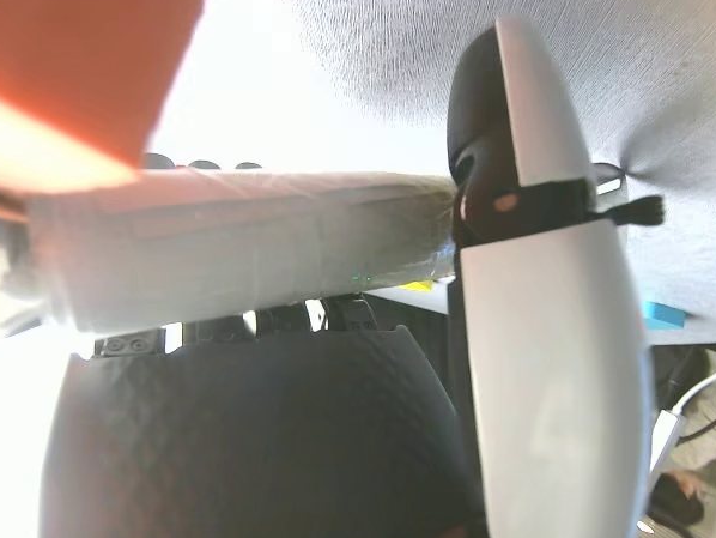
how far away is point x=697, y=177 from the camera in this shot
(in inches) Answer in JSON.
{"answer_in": 6.3}
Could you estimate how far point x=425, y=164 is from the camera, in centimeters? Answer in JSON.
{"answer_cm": 21.9}
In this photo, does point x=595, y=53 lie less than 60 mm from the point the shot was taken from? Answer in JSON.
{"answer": false}
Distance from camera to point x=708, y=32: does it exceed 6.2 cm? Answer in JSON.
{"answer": true}
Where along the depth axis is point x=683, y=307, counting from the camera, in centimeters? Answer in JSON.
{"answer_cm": 32.6}
